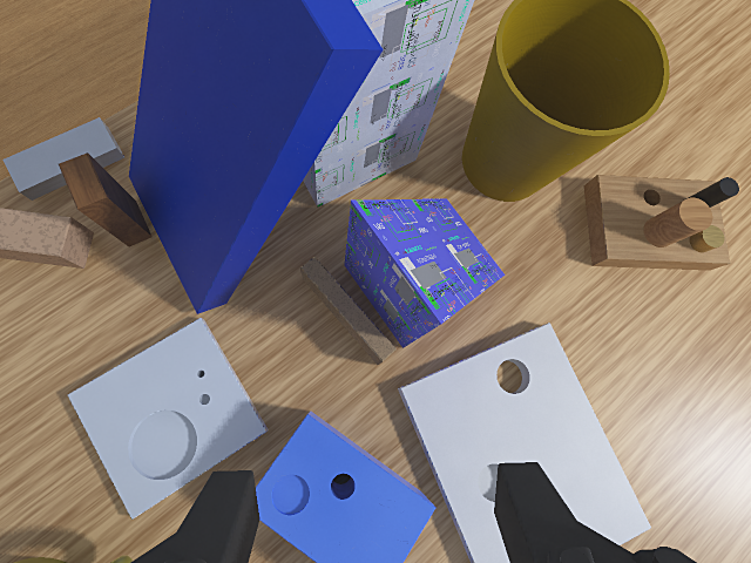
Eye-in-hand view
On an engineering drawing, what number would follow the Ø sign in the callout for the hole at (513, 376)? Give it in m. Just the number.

0.02

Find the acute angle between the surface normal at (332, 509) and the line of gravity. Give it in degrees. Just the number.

0

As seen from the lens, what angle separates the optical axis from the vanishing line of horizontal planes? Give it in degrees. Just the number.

75

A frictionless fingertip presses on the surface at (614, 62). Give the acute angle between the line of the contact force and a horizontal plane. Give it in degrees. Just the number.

7

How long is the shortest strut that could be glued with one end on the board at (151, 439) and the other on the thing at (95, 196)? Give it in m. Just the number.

0.07

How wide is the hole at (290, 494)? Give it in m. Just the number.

0.02

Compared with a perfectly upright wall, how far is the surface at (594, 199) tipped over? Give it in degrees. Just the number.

1

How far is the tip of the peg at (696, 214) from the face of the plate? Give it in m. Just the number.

0.03

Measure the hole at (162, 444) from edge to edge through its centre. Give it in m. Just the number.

0.04

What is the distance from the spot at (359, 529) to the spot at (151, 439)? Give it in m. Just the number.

0.13

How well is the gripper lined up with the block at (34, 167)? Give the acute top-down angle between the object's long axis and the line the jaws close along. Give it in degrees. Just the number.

30

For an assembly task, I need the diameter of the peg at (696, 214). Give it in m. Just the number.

0.02

